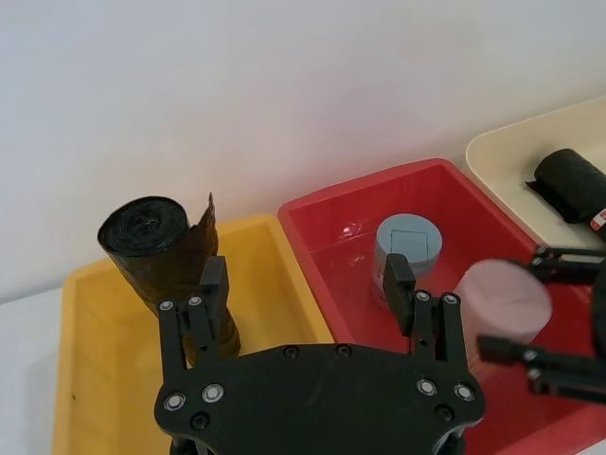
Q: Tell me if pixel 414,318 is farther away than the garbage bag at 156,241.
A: No
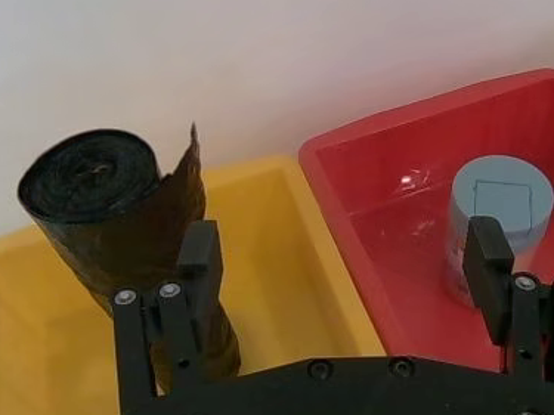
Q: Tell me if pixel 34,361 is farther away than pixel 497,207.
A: Yes
